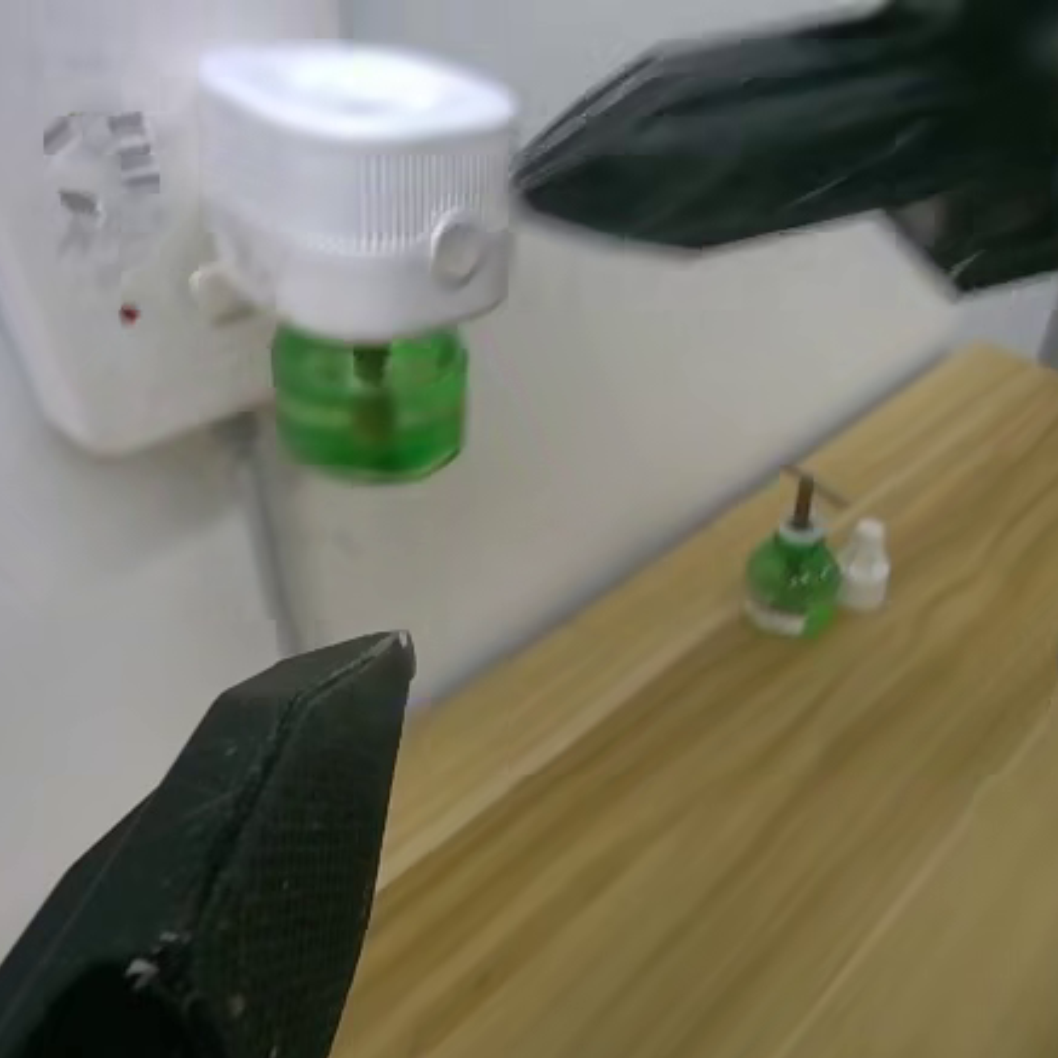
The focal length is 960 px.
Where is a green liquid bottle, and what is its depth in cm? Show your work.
Pixel: (369, 400)
Opposite edges: (278, 403), (464, 408)
Span in pixels = √((464 − 278)² + (408 − 403)²) = 186 px
Real span ≈ 3.7 cm
Distance = focal length × real span / span in pixels = 960 × 3.7 / 186 = 19.1 cm
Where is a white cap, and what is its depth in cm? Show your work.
Pixel: (863, 565)
Opposite edges: (864, 519), (864, 611)
Span in pixels = 611 − 519 = 92 px
Real span ≈ 4.2 cm
Distance = focal length × real span / span in pixels = 960 × 4.2 / 92 = 43.8 cm
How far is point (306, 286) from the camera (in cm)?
16.9
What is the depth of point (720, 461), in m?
0.489
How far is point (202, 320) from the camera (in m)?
0.204
